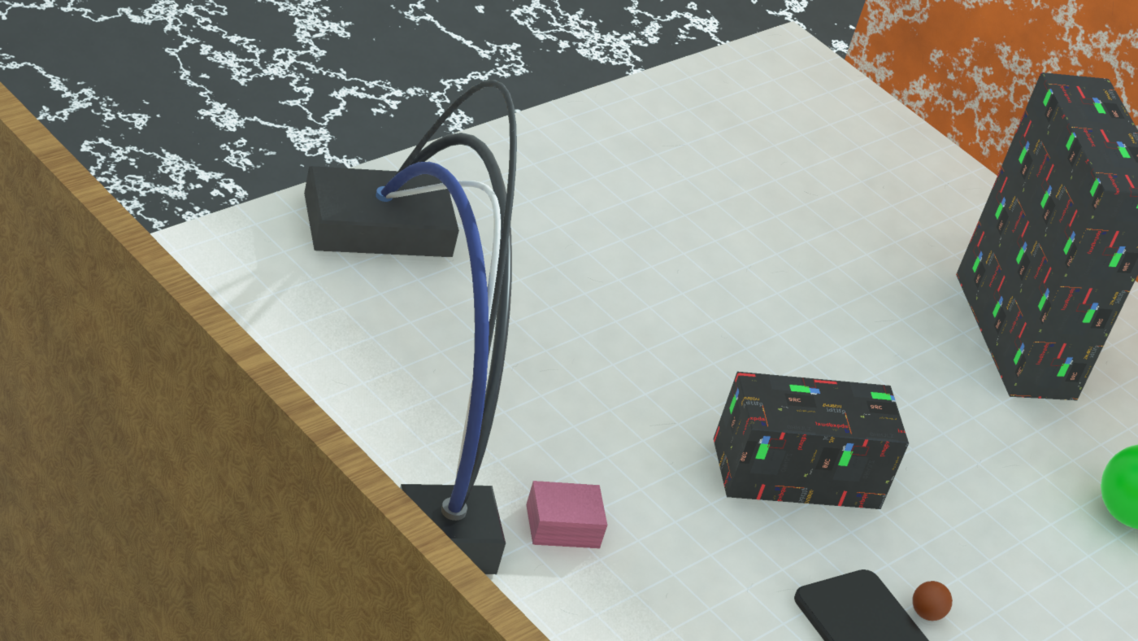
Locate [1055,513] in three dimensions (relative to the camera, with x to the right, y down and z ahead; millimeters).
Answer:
(381, 151, 1837)

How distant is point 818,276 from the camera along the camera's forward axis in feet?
6.583

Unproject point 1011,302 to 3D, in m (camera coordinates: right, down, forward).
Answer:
(0.367, -0.015, 1.943)

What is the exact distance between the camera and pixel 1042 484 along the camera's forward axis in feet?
6.106

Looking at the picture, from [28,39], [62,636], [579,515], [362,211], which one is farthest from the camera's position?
[28,39]

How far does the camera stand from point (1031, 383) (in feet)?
6.332

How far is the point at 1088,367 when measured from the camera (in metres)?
1.928

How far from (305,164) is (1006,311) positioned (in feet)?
4.236

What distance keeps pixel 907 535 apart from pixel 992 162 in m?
0.682

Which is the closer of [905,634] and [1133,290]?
[905,634]

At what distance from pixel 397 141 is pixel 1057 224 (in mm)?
1384

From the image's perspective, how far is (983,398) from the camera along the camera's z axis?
6.327ft

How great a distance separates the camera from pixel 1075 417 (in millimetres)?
1936

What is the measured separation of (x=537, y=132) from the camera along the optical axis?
2.077 metres

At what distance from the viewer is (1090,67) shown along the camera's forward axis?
2233 millimetres

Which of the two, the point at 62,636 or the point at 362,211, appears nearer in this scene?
the point at 62,636

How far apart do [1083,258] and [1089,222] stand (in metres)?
0.036
